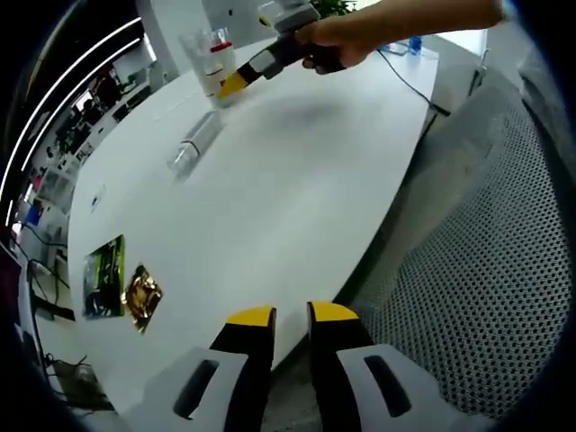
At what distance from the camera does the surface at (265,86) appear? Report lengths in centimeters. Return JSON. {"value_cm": 34.9}
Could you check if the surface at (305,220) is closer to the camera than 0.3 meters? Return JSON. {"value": true}
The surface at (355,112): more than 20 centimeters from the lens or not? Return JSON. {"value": true}
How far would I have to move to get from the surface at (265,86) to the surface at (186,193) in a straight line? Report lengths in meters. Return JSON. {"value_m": 0.297}
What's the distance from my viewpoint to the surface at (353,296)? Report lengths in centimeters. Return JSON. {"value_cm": 14.2}
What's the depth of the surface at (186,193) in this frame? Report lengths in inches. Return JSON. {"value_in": 8.5}
